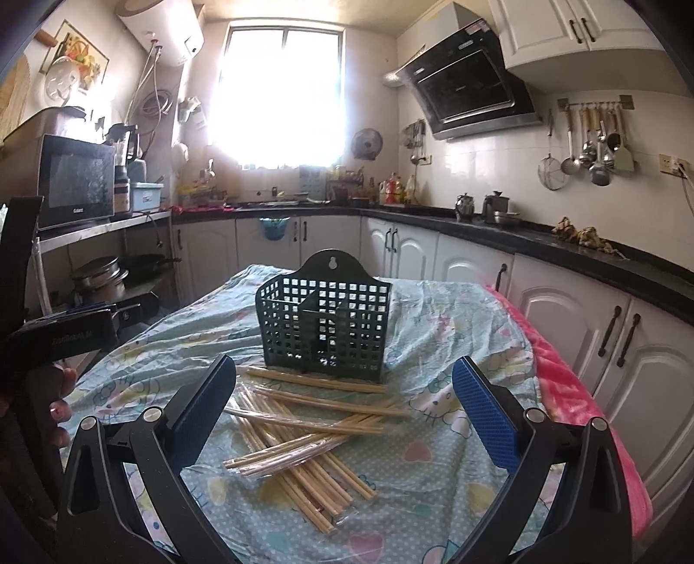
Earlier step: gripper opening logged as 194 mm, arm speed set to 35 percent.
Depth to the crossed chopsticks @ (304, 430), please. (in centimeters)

26.1 centimetres

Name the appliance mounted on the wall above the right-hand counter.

A black range hood

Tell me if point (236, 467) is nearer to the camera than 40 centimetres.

yes

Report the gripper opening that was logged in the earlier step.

The logged gripper opening was 194 mm.

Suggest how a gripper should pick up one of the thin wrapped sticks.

Pinch it gently across the middle

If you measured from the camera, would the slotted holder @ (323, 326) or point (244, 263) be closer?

the slotted holder @ (323, 326)

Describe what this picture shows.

A kitchen with white cabinets is seen past two gripper jaws, with a dark slotted basket and a pile of wrapped chopsticks on a table covered by a patterned blue cloth.

